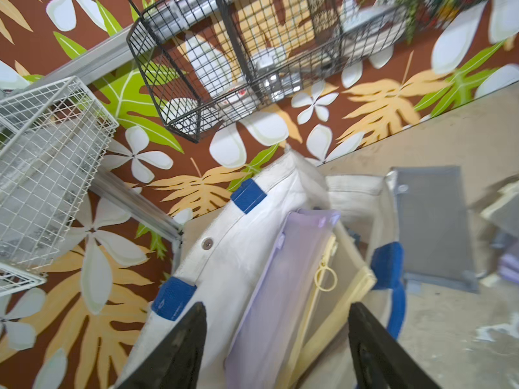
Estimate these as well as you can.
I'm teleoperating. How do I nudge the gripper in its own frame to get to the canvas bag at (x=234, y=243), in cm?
left 6.0 centimeters, down 10.9 centimeters, forward 18.0 centimeters
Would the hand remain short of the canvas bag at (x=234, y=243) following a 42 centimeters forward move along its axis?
no
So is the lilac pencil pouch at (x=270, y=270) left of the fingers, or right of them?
left
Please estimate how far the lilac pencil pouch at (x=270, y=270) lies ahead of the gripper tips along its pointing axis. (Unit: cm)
16.2 centimeters
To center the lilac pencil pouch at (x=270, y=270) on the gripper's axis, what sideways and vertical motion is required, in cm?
left 1.0 centimeters, down 13.9 centimeters
